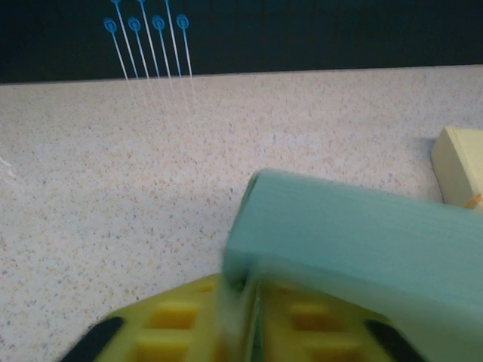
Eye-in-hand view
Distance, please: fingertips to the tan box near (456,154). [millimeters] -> Approximately 273mm
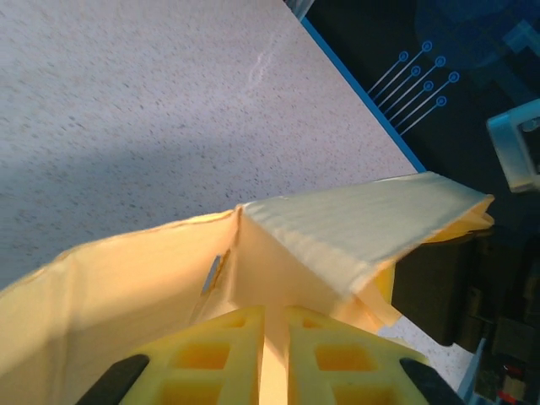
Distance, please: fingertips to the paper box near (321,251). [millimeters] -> Approximately 27mm
